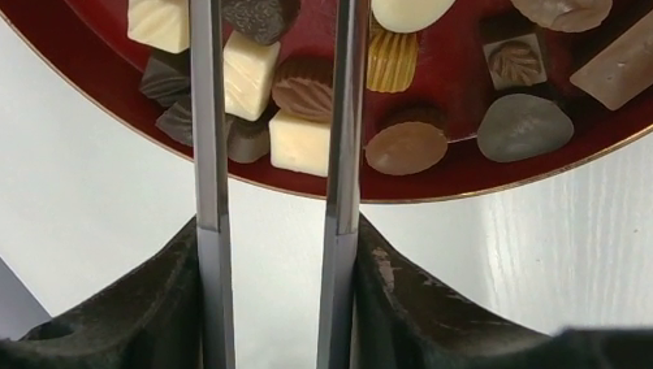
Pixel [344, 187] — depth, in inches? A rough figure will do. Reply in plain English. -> From the lens, pixel [344, 187] is about 4 inches away.
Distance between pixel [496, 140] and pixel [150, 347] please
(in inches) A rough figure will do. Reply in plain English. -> As the crow flies, pixel [496, 140] to pixel [150, 347] is 7 inches.
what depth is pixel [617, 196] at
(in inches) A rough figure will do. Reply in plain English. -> Pixel [617, 196] sits 10 inches from the camera.
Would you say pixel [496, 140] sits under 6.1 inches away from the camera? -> no
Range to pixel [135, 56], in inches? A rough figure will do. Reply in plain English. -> The camera is separated from pixel [135, 56] by 10 inches.
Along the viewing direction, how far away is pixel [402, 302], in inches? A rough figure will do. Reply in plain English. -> From the lens, pixel [402, 302] is about 3 inches away.
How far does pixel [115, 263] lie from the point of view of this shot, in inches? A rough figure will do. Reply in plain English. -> The z-distance from the camera to pixel [115, 263] is 15 inches.
